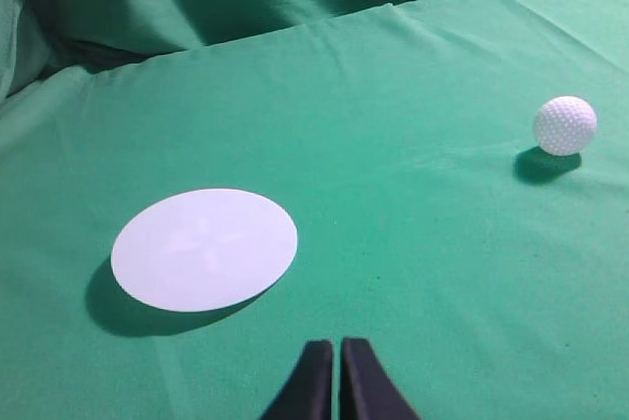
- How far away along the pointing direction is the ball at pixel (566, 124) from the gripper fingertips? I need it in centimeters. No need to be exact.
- 26 cm from the fingertips.
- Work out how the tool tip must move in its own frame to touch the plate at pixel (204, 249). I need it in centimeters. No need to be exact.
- The gripper should go 9 cm to the left, 6 cm down and 22 cm forward.
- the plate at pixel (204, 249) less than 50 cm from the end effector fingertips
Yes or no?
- yes
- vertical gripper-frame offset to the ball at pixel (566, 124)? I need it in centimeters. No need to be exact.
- Around 2 cm up, I think.
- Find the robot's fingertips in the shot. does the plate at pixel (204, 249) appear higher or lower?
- In the shot, the plate at pixel (204, 249) appears higher than the robot's fingertips.
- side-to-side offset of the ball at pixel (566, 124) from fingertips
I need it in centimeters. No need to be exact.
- 15 cm to the right.
